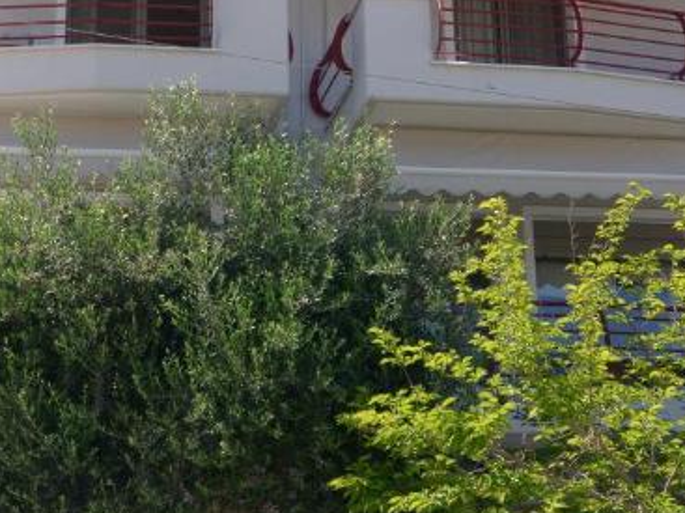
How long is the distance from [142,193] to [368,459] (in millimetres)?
3204

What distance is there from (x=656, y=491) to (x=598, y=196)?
5.80m

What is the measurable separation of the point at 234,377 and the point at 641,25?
29.1 ft

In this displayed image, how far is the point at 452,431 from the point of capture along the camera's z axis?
10934 mm

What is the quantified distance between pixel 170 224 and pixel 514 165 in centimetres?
495

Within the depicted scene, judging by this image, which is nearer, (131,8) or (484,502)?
(484,502)

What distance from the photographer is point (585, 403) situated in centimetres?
1087

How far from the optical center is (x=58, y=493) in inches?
474

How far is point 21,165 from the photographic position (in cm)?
1383

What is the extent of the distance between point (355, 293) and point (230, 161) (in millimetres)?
1889

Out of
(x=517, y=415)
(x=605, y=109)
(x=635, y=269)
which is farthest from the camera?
(x=605, y=109)

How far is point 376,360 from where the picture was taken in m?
12.3

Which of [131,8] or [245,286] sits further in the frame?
[131,8]

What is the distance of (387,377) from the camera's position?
12.4m

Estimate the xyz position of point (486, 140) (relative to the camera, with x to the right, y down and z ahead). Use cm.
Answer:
(167, -135, 1660)

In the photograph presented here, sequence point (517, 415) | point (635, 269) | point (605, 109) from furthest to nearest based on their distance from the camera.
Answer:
1. point (605, 109)
2. point (517, 415)
3. point (635, 269)

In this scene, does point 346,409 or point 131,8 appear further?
point 131,8

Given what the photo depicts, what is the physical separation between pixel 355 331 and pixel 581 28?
252 inches

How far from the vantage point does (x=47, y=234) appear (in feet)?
40.2

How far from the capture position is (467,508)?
11.1 m

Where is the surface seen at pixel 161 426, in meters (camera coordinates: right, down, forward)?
(-1.50, 1.41, 11.92)

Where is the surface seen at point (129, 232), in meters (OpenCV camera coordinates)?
(-1.86, -0.21, 12.50)

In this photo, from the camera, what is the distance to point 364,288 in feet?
41.3
